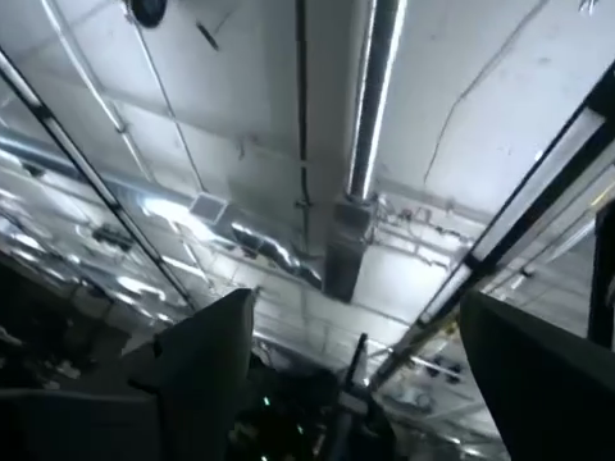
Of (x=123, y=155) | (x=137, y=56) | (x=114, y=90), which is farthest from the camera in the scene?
(x=123, y=155)

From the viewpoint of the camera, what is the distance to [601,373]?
0.203 ft

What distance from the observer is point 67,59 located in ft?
1.680

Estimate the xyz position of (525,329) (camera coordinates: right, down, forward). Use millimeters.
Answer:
(43, 19, 79)

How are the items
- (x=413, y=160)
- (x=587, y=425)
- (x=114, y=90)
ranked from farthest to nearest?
(x=114, y=90) > (x=413, y=160) > (x=587, y=425)

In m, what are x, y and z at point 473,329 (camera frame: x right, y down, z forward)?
(0.039, 0.023, 0.095)

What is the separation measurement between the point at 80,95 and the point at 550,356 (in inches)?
25.44

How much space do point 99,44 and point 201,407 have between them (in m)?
0.508

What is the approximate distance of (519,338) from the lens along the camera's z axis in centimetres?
7.8

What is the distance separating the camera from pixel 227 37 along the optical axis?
15.32 inches

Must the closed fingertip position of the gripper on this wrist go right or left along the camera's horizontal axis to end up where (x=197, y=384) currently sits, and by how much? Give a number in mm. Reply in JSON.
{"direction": "left", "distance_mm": 32}

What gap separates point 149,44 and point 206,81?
0.220 ft

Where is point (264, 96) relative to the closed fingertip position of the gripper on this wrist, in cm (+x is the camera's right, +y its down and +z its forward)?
(-5.8, -16.1, 32.9)

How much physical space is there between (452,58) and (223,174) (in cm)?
37.2

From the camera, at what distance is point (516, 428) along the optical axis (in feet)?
0.260

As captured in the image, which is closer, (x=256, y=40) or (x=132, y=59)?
(x=256, y=40)

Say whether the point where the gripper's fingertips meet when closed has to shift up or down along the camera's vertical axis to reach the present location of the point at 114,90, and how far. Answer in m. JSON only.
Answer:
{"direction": "up", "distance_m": 0.197}

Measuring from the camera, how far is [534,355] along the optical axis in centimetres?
7.3

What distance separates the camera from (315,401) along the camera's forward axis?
58.6 centimetres

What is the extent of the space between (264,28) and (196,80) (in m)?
0.125

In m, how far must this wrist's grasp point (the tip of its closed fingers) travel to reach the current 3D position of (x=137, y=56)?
0.457

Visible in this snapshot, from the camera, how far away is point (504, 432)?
84mm

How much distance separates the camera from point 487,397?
3.54 inches

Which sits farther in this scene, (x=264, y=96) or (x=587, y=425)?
(x=264, y=96)

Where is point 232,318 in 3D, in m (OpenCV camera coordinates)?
(-0.016, 0.018, 0.088)

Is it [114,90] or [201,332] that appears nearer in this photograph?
[201,332]

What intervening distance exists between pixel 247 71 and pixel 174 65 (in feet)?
0.299
